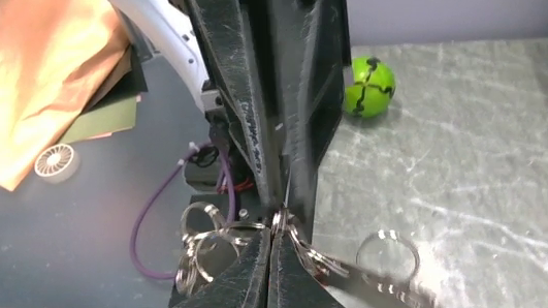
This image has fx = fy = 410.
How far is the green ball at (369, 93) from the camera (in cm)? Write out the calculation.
Real span ≈ 8.0 cm
Edge pixels: (368, 117), (373, 56)
Apparent span = sqrt((373 - 368)^2 + (117 - 56)^2) = 61 px
Distance = focal length * real span / apparent span = 410 * 8.0 / 61 = 53.8 cm
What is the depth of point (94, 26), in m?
0.716
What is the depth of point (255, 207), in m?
0.515
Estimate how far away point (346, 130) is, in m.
0.581
